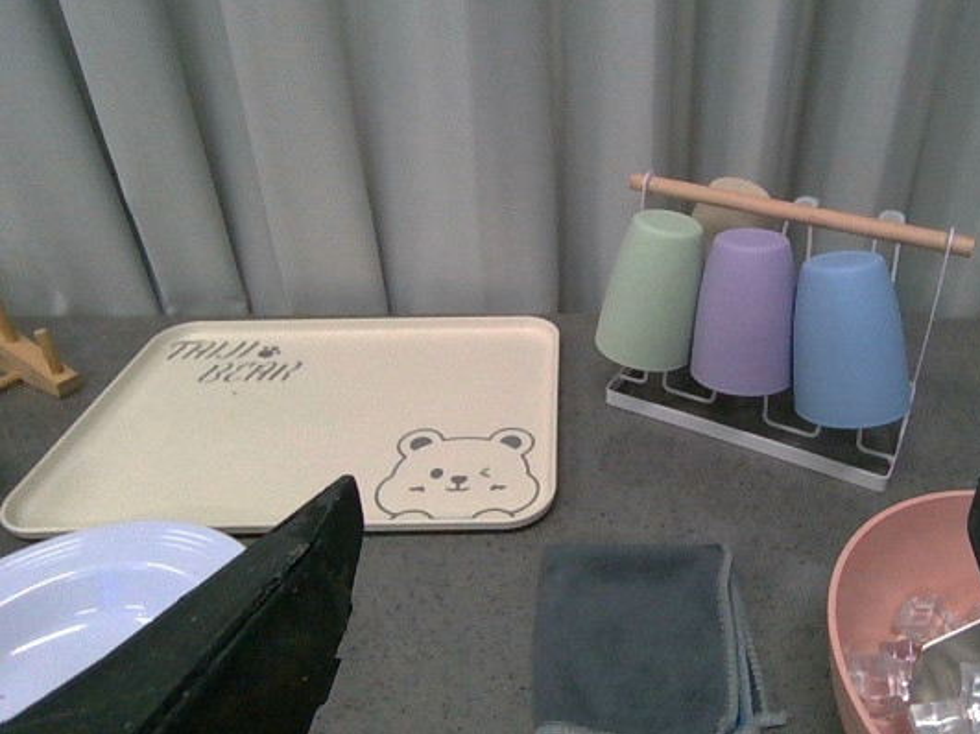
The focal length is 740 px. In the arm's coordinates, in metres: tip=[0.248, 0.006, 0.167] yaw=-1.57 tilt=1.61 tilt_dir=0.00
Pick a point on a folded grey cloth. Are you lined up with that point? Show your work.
Folded grey cloth: pixel (645, 642)
Going straight down, the gripper lands: below the image
Offset right in the image ≈ 0.017 m
Offset up in the image ≈ 0.207 m
Image right, in the arm's axes = (cos(yaw), sin(yaw)) = (cos(-1.57), sin(-1.57)) = (0.001, -1.000)
Image up, in the arm's axes = (-sin(yaw), cos(yaw)) = (1.000, 0.001)
Move = offset right × image right + offset up × image up = 0.017 × (0.001, -1.000) + 0.207 × (1.000, 0.001) = (0.207, -0.017) m
Target = tip + move = (0.248, 0.006) + (0.207, -0.017) = (0.455, -0.011) m
Distance to move = √(0.207² + (-0.017)²) = 0.208 m
Lined up (within 0.02 m)? 0.208 ≥ 0.02, so no
